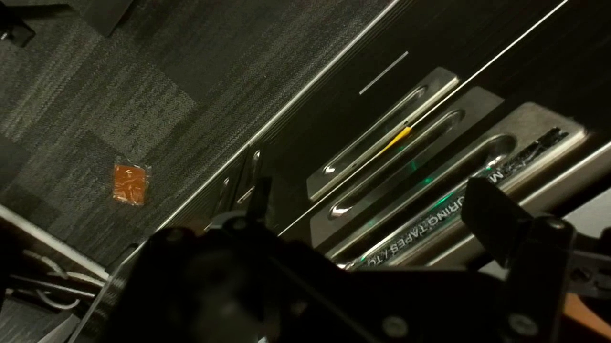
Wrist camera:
Pixel (139, 234) has a depth from the camera of 43.3 inches.
From the lens, pixel (123, 51) is about 35.5 inches away.
Pixel (213, 154) has a depth from the camera of 39.8 inches.
Relative to the camera, pixel (88, 250) sits at a depth of 44.0 inches.
The distance from pixel (17, 186) to pixel (201, 50) is 27.1 inches.
From where the picture was taken, pixel (342, 21) is about 34.6 inches away.
